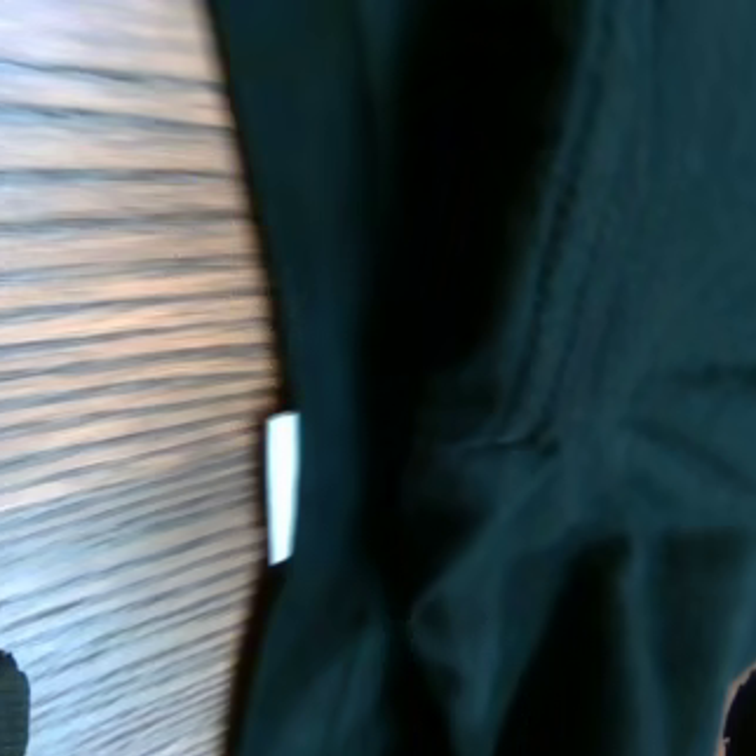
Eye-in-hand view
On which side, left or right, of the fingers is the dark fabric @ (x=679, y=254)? right
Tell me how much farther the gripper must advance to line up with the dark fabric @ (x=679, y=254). 7.7 centimetres
